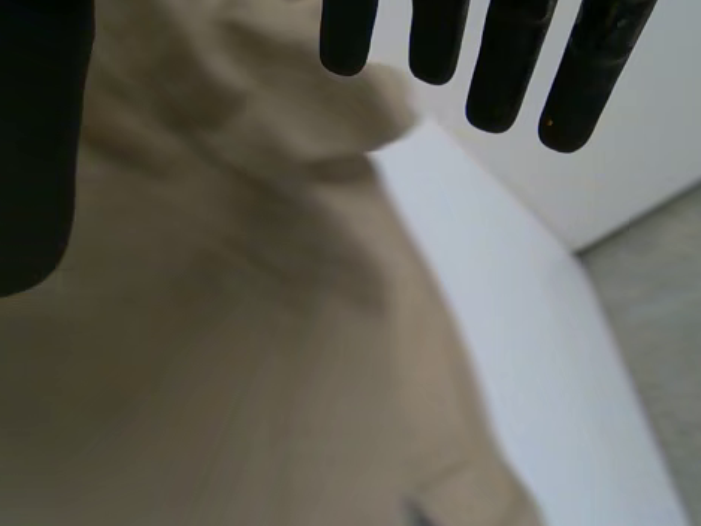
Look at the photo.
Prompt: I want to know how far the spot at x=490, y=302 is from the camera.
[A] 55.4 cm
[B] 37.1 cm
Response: A

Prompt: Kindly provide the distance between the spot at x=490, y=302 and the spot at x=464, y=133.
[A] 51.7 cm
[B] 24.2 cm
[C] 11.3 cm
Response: B

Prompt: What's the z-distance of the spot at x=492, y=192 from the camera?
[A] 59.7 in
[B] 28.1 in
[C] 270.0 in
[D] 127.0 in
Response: B

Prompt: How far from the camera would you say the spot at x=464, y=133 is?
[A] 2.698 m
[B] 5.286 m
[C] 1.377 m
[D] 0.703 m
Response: D

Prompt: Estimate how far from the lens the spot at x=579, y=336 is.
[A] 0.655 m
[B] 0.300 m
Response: A

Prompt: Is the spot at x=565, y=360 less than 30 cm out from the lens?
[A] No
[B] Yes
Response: A

